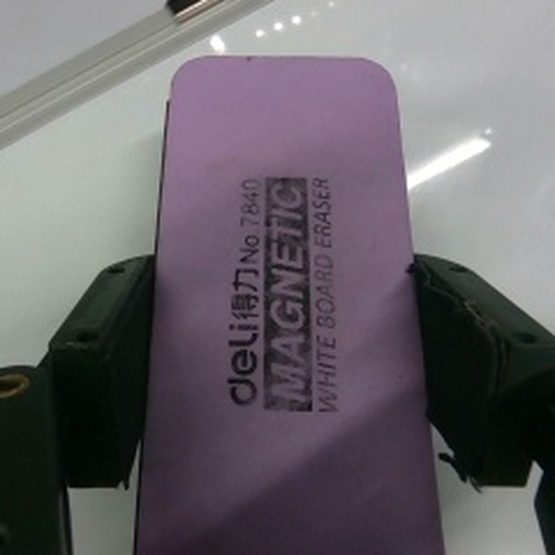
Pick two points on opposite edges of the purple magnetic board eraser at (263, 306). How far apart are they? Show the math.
Real span ≈ 4.4 cm
Endpoints: (156, 306), (415, 306)
Apparent span = 415 − 156 = 259 px
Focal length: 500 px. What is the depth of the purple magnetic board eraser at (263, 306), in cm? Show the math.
Distance = focal length × real span / apparent span = 500 × 4.4 / 259 = 8.5 cm
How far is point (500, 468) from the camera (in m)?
0.070
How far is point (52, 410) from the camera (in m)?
0.061
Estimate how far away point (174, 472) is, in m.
0.078
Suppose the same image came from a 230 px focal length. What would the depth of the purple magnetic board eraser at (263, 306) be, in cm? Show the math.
Distance = focal length × real span / apparent span = 230 × 4.4 / 259 = 3.9 cm
